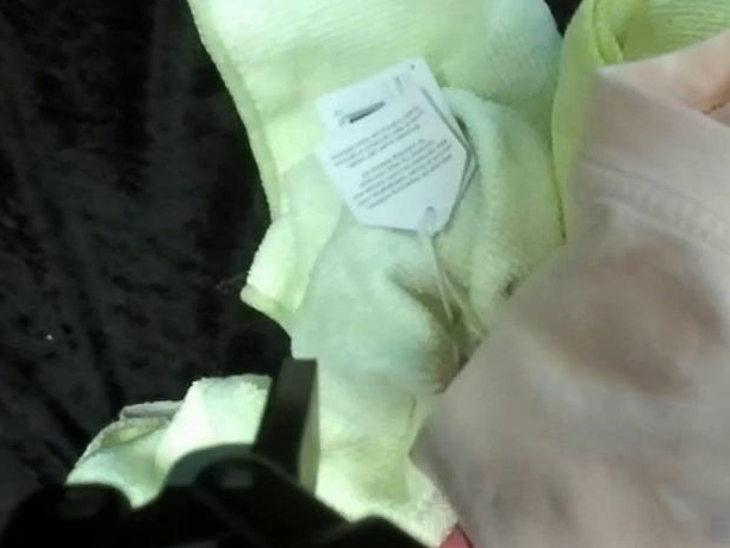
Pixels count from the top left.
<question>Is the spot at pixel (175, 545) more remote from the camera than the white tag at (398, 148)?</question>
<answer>No.</answer>
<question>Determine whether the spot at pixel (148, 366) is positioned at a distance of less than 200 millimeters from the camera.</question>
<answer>No.</answer>
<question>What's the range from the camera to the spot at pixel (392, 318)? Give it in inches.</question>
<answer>9.2 inches.</answer>
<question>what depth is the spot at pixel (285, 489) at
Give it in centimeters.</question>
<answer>11.3 centimeters.</answer>
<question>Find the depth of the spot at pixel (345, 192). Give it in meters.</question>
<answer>0.244 meters.</answer>
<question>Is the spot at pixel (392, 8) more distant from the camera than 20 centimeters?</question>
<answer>Yes.</answer>
